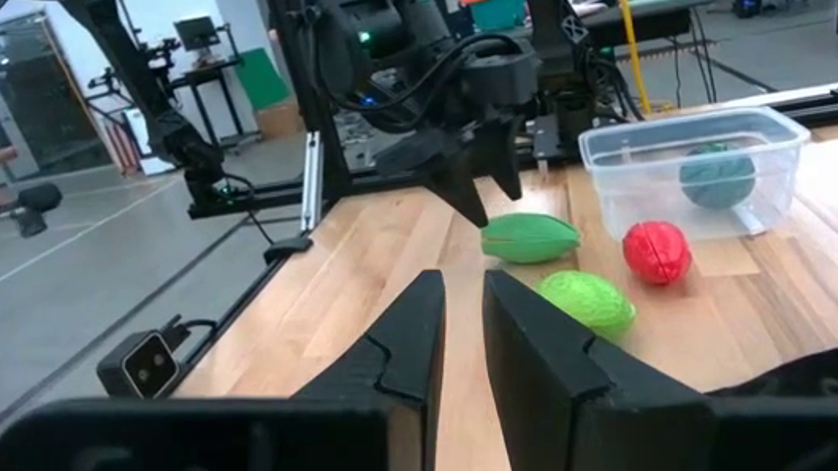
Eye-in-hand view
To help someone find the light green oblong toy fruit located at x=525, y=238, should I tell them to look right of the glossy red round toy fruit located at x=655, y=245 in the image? no
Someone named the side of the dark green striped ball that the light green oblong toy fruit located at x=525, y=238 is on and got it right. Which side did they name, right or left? left
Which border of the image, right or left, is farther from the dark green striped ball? left
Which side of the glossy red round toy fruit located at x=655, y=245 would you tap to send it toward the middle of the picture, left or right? right
